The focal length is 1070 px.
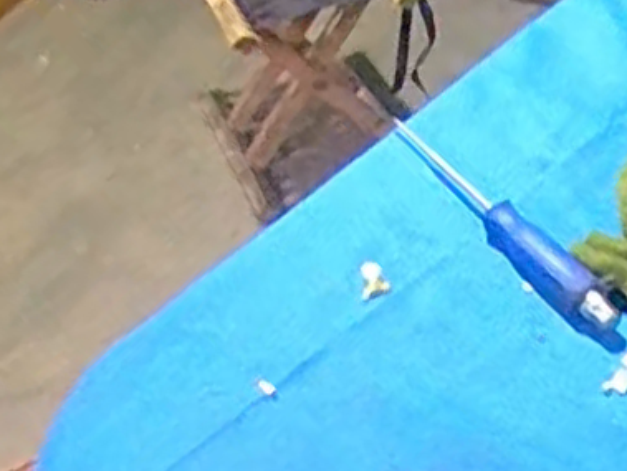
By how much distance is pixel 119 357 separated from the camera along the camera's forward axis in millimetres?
528

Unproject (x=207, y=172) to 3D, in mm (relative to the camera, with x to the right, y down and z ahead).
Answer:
(-160, -95, 1631)

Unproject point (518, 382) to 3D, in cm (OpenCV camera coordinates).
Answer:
(9.1, 6.5, 47.5)

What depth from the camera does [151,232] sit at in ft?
5.205

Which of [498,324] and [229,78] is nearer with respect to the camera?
[498,324]

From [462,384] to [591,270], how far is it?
8.4cm

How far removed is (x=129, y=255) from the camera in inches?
62.09

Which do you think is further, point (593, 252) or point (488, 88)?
point (488, 88)

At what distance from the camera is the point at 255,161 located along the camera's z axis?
1.611 m

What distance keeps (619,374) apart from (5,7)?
1.926 metres

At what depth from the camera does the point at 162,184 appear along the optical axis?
1660 millimetres

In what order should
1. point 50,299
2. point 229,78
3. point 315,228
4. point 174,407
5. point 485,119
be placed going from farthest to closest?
point 229,78 → point 50,299 → point 485,119 → point 315,228 → point 174,407

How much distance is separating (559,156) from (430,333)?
15.0 cm

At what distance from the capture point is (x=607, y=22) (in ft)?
2.227

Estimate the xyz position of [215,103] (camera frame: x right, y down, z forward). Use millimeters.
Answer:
(-156, -212, 1717)

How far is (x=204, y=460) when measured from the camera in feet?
1.529

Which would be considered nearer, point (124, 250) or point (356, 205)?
point (356, 205)

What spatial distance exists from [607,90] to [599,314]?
196 mm

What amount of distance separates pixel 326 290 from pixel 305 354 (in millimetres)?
39

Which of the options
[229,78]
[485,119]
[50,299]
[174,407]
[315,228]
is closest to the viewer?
[174,407]

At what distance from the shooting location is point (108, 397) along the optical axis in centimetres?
49.7

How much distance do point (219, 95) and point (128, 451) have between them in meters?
1.288

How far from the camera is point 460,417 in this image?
46.7cm
